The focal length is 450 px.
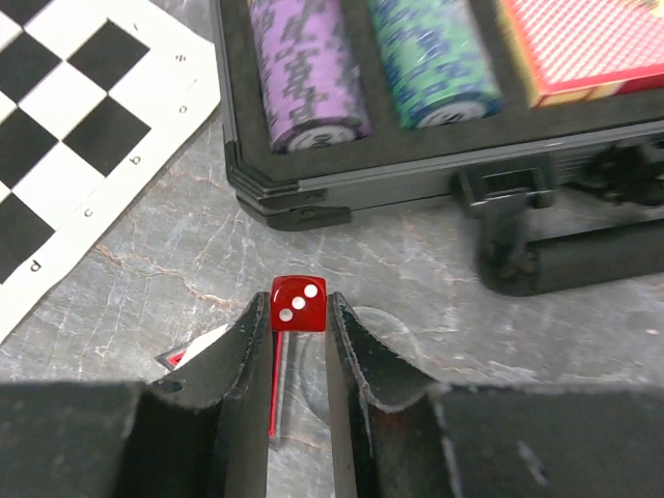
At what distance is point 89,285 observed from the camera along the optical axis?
217 mm

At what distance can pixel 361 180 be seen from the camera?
170 millimetres

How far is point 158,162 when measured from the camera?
0.234 meters

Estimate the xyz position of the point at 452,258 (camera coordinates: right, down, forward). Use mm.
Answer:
(59, 5, 223)

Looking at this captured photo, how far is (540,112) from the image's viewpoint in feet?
0.583

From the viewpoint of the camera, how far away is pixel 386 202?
0.195 meters

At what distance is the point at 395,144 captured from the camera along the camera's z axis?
0.573ft

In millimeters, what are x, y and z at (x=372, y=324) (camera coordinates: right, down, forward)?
(19, 35, 208)

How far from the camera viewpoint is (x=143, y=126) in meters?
0.240

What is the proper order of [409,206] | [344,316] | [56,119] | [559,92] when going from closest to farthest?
[344,316] < [559,92] < [409,206] < [56,119]

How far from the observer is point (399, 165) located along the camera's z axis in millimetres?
171

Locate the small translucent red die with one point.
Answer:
(298,302)

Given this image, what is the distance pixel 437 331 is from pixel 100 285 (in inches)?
6.55

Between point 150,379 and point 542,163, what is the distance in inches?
7.55

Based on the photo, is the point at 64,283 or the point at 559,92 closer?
the point at 559,92

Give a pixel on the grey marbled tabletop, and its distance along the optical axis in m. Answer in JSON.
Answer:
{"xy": [448, 352], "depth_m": 0.211}

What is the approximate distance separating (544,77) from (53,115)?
24.6 cm

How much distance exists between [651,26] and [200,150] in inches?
8.04

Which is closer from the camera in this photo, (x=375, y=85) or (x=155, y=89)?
(x=375, y=85)
